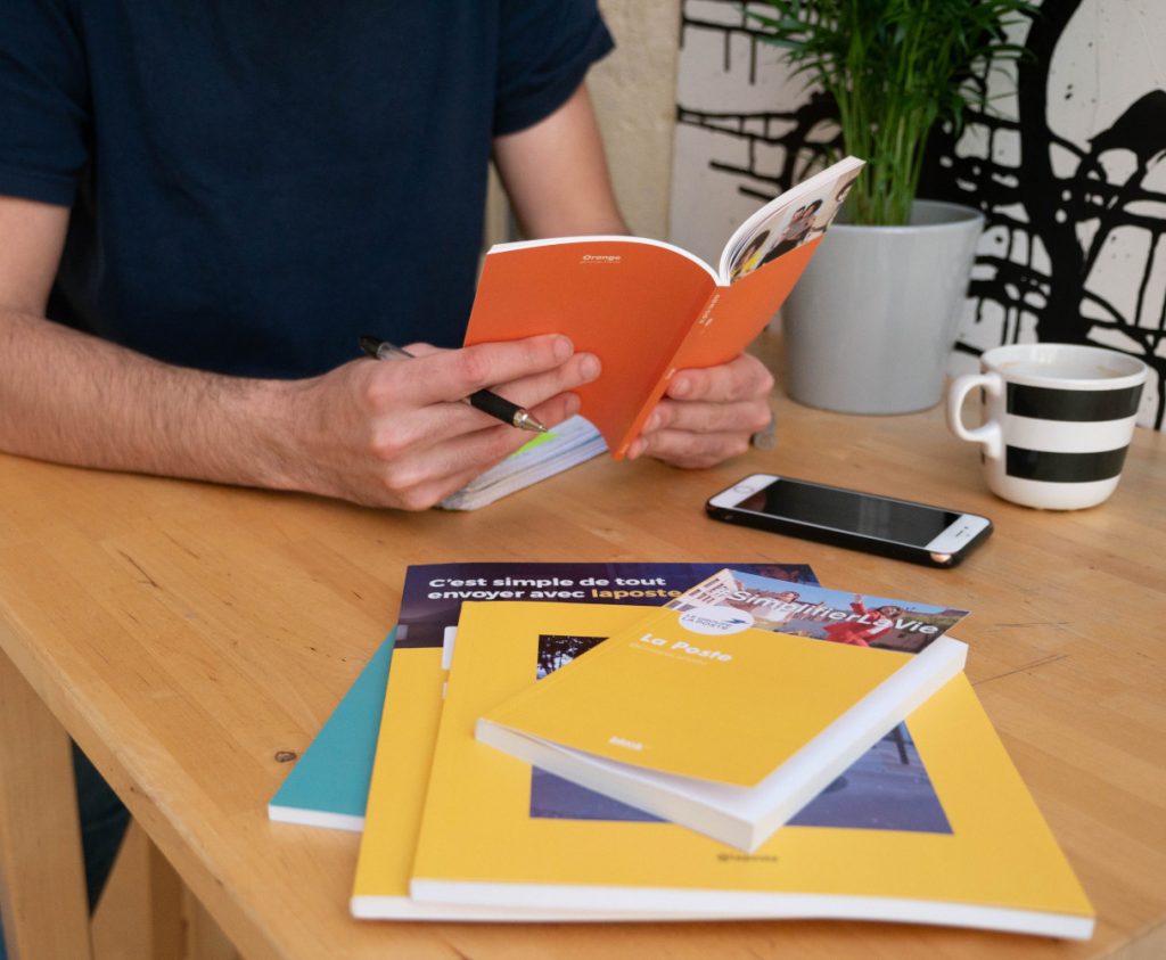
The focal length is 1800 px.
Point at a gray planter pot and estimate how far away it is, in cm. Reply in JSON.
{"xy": [880, 313], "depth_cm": 103.5}
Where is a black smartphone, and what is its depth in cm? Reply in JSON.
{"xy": [852, 518], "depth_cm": 88.4}
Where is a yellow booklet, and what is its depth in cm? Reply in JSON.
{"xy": [816, 864], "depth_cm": 62.0}
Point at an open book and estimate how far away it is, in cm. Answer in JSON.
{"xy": [654, 297], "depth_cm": 85.1}
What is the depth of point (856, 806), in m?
0.643
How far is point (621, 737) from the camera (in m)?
0.657
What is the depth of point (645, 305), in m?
0.856
